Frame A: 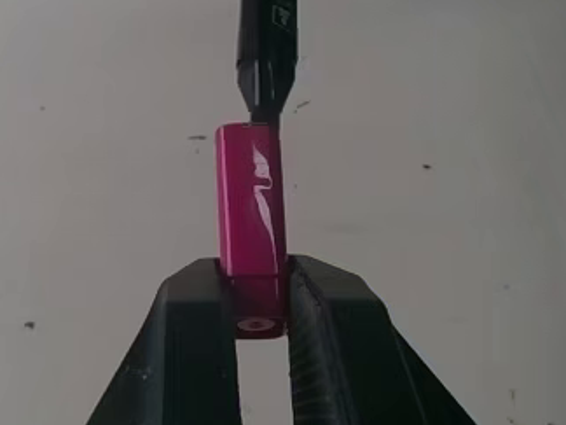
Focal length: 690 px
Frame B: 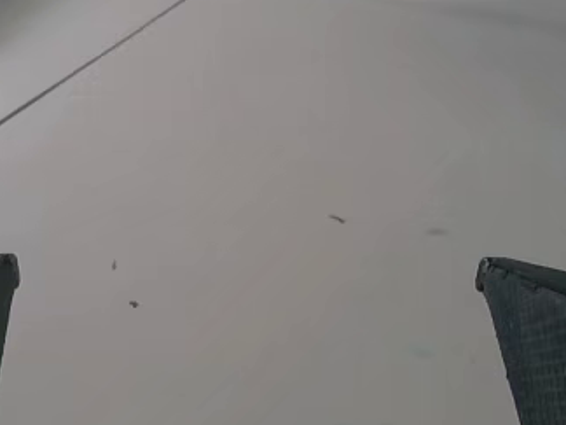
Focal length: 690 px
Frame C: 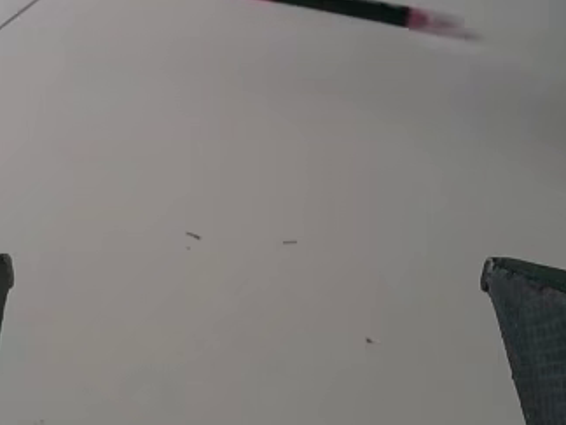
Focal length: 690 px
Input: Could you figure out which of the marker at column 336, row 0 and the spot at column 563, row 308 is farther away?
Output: the marker at column 336, row 0
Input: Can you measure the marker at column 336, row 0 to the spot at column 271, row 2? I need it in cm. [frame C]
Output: 3.8 cm
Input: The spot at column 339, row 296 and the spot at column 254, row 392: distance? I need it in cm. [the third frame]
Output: 5.1 cm
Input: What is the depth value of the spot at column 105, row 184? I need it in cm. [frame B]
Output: 25.7 cm
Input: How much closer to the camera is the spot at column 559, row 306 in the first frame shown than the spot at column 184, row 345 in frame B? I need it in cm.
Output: 3.7 cm
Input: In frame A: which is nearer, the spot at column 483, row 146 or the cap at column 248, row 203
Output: the cap at column 248, row 203
